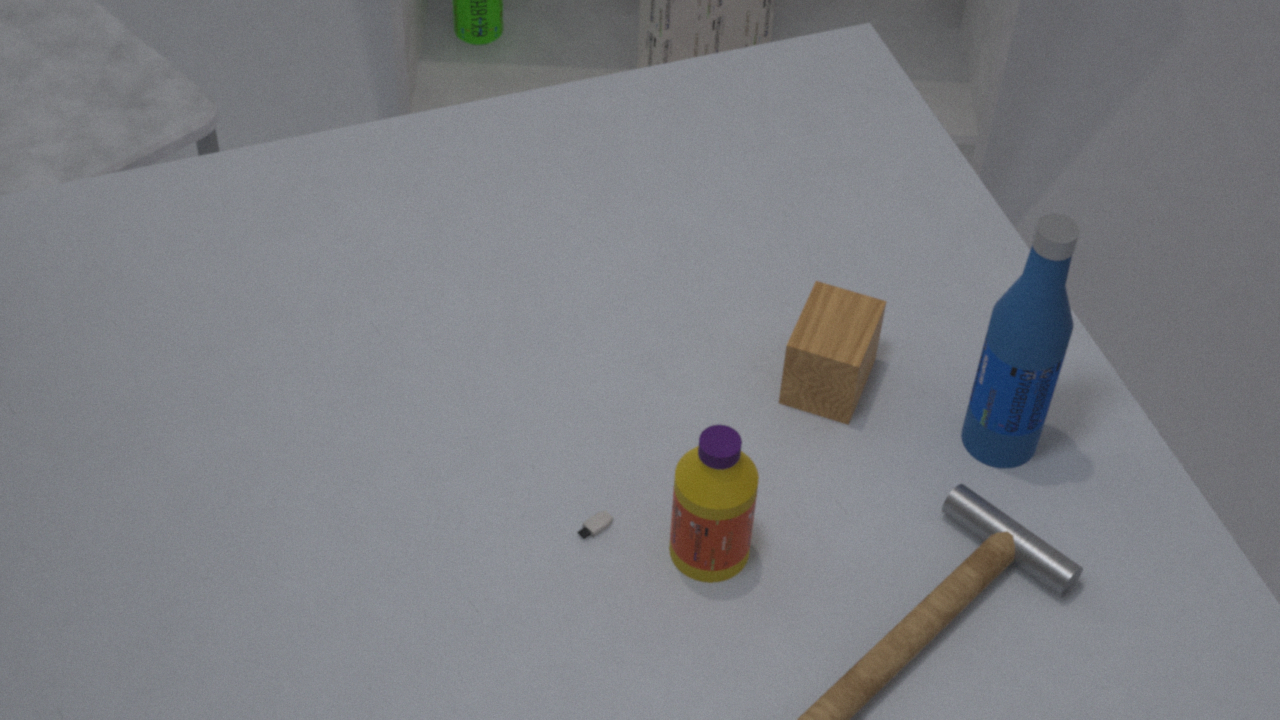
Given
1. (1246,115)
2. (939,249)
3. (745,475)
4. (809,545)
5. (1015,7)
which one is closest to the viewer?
(745,475)

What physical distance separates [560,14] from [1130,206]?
0.99 m

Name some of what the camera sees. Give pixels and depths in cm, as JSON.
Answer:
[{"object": "bottle", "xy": [713, 507], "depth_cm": 127.2}, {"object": "hammer", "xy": [948, 599], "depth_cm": 130.5}]

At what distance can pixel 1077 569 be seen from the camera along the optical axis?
1325mm

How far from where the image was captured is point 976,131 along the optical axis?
2584 mm

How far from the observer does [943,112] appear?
2610 mm

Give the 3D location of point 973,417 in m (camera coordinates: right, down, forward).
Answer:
(0.258, 0.045, 1.405)

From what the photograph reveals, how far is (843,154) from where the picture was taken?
1.67 meters

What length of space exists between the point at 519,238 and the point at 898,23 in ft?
4.36

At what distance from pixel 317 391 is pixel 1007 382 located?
0.54 meters

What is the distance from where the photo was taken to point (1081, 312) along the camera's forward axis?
2.81 metres

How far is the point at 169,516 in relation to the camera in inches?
53.63

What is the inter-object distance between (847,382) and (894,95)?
0.42 m

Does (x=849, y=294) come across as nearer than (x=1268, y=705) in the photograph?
No

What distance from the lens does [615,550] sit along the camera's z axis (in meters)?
1.35

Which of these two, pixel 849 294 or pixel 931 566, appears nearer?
pixel 931 566

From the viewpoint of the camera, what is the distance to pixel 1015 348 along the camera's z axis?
4.345ft

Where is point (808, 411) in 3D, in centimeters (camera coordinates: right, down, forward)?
(13.5, 4.1, 145.2)
